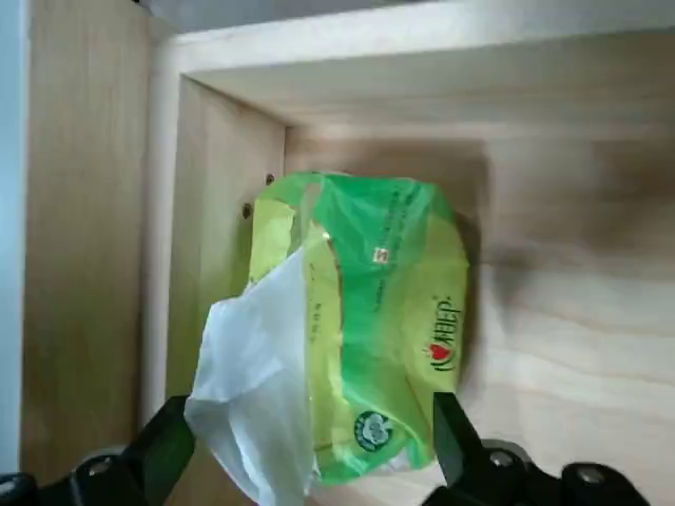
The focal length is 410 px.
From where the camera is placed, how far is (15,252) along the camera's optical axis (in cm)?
12.7

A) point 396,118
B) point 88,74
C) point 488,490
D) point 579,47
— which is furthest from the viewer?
point 396,118

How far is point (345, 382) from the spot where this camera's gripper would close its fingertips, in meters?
0.01

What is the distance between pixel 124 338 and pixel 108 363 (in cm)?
1.1

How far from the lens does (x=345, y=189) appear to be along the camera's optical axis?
0.541 feet

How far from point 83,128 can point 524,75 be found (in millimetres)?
153

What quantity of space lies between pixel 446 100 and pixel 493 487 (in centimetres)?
14.2

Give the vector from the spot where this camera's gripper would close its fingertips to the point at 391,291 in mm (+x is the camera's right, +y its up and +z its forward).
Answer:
(30, 40, 13)

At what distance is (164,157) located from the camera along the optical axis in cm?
16.4

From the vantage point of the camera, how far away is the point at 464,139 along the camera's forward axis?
20.3 centimetres

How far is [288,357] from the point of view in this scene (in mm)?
142

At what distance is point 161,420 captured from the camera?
0.396ft

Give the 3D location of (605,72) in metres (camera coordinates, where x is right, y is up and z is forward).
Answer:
(0.087, 0.060, 0.132)

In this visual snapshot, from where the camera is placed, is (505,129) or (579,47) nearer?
(579,47)

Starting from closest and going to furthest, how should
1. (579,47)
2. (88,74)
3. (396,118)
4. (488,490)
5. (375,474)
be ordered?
(488,490) < (579,47) < (88,74) < (396,118) < (375,474)

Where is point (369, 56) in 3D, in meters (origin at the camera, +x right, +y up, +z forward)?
(0.010, 0.065, 0.133)

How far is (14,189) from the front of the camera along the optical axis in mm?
126

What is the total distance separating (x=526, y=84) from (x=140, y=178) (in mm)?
152

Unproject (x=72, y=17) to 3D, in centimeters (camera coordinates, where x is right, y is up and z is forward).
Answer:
(-8.8, 7.8, 13.3)

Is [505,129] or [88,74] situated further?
[505,129]

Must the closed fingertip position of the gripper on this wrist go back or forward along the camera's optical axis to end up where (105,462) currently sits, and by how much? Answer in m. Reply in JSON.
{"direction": "back", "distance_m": 0.058}

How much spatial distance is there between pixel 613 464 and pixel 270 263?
17.9 cm

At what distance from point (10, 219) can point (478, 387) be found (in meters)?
0.20

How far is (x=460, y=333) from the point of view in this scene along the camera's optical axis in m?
0.18

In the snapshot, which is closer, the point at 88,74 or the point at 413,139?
the point at 88,74

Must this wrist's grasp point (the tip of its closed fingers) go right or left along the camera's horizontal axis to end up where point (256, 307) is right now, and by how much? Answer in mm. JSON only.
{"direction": "left", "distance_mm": 20}

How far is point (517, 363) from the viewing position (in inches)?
7.79
